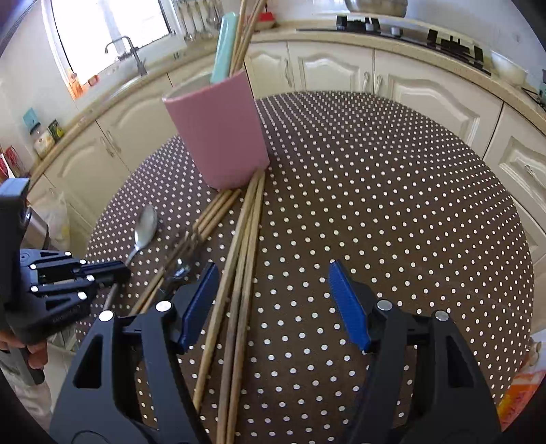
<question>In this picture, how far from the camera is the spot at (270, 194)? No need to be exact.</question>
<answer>19cm.</answer>
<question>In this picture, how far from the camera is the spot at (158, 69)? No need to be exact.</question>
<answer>70cm.</answer>
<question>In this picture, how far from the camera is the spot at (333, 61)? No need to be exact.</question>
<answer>56cm.</answer>
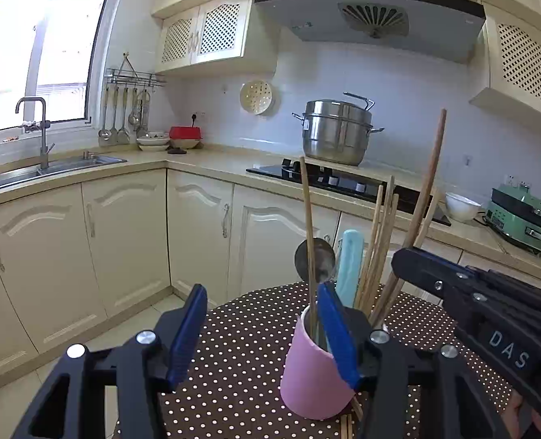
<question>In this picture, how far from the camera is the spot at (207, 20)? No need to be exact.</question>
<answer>101cm.</answer>
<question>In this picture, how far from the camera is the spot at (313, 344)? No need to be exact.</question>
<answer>17cm.</answer>
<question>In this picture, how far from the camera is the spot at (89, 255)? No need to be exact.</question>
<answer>80cm.</answer>
